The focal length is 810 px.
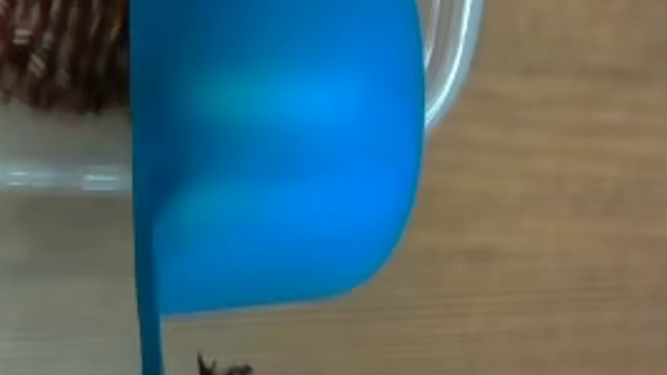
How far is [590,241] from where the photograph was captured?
0.345 meters

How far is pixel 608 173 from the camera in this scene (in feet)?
1.104

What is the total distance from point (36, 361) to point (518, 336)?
19.1cm

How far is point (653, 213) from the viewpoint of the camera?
35.0 cm

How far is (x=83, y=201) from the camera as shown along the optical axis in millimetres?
269

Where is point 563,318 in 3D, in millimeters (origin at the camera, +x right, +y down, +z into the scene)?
(90, 52, 353)

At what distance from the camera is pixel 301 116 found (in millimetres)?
126

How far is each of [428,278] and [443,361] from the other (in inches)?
1.49

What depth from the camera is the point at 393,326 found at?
0.327 metres

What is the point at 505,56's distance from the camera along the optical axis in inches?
12.00

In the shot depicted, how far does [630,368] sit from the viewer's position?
373mm

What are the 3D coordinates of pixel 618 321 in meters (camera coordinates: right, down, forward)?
(0.114, 0.054, 0.363)

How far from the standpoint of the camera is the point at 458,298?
0.333 metres

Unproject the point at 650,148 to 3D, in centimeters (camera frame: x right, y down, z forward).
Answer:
(12.0, -1.6, 33.9)
